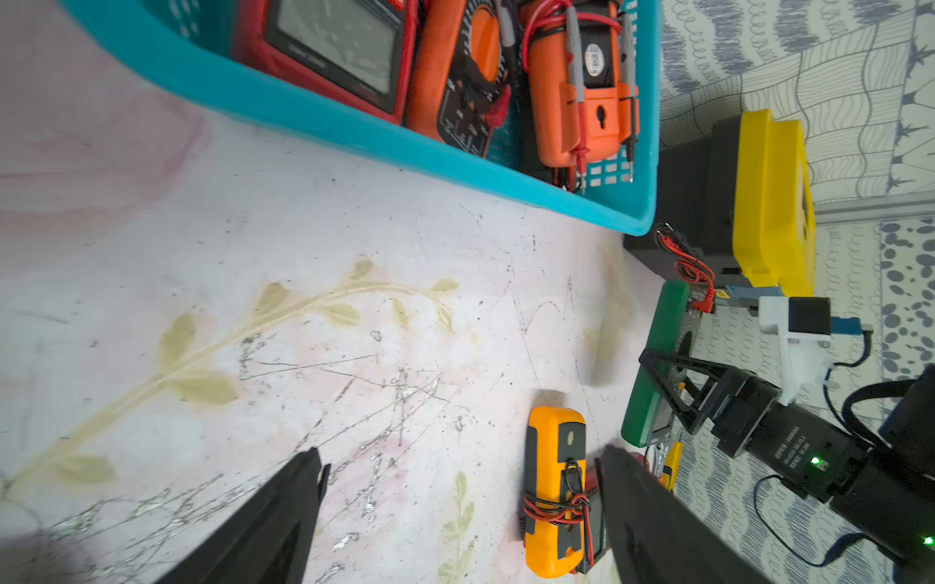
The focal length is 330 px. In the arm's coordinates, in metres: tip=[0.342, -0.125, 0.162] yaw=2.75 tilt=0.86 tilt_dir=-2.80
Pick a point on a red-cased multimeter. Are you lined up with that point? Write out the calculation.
Red-cased multimeter: at (336, 47)
Going straight down, the gripper lands at: (309, 383)
Offset right in the image ≈ -0.011 m (measured parallel to the ground, though from here the point appears right of the landing spot)
Offset up in the image ≈ 0.163 m
Image right, in the arm's axes = (cos(yaw), sin(yaw)) = (cos(2.75), sin(2.75)) = (-0.924, 0.382)
Image up, in the arm's axes = (-sin(yaw), cos(yaw)) = (-0.382, -0.924)
Move = offset right × image right + offset up × image up = -0.011 × (-0.924, 0.382) + 0.163 × (-0.382, -0.924) = (-0.052, -0.155) m
New position = tip + move = (0.342, -0.125) + (-0.052, -0.155) = (0.290, -0.280) m
Length of the move = √((-0.052)² + (-0.155)²) = 0.163 m
Lined up (within 0.02 m)? 0.163 ≥ 0.02, so no
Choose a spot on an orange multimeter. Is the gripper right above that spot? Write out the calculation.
Orange multimeter: at (459, 74)
Going straight down, the gripper lands at: (309, 383)
Offset right in the image ≈ 0.066 m
Offset up in the image ≈ 0.183 m
Image right, in the arm's axes = (cos(yaw), sin(yaw)) = (cos(2.75), sin(2.75)) = (-0.924, 0.382)
Image up, in the arm's axes = (-sin(yaw), cos(yaw)) = (-0.382, -0.924)
Move = offset right × image right + offset up × image up = 0.066 × (-0.924, 0.382) + 0.183 × (-0.382, -0.924) = (-0.131, -0.144) m
New position = tip + move = (0.342, -0.125) + (-0.131, -0.144) = (0.211, -0.269) m
Length of the move = √((-0.131)² + (-0.144)²) = 0.195 m
Lined up (within 0.02 m)? 0.195 ≥ 0.02, so no
